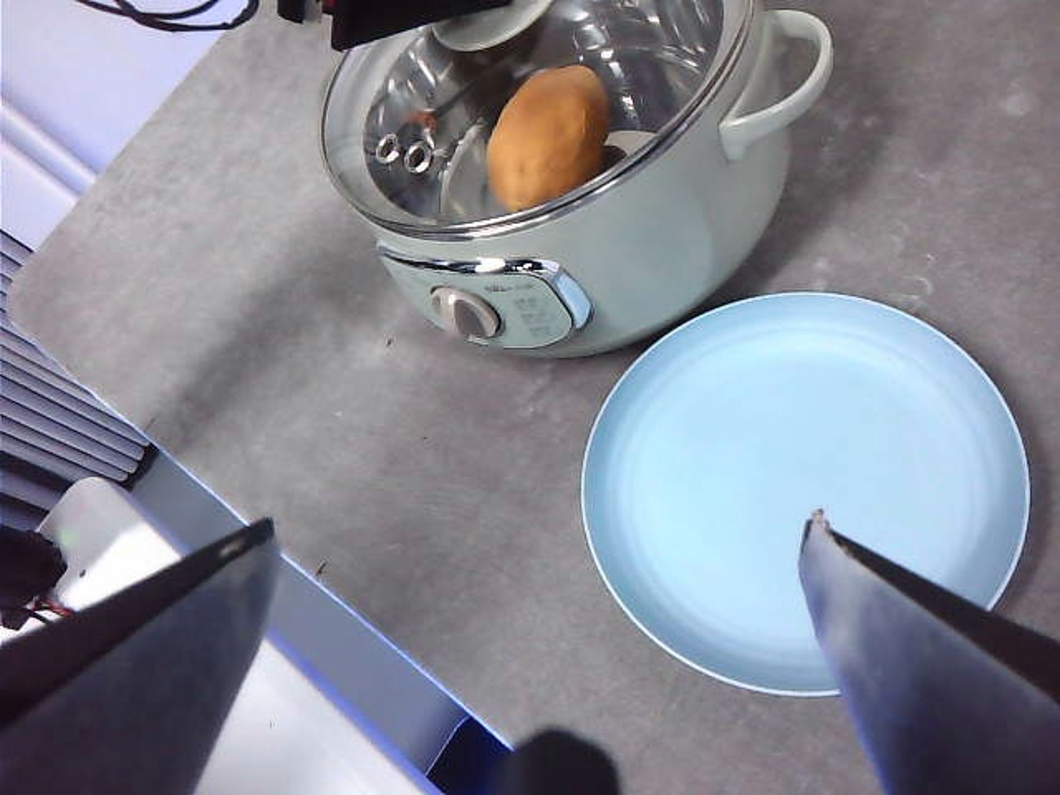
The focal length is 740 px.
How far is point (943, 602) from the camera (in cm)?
10.2
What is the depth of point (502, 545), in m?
0.42
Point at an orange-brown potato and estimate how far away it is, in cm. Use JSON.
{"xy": [547, 138], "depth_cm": 40.7}
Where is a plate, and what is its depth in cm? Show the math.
Pixel: (802, 489)
Edges: (611, 592), (992, 379)
Size in the image = √((992 − 611)² + (592 − 379)²) = 436 px
True size ≈ 20.0 cm
Distance = focal length × true size / size in the image = 740 × 20.0 / 436 = 33.9 cm
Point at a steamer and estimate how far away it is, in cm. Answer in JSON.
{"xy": [628, 250], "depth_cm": 35.9}
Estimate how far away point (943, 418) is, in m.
0.36
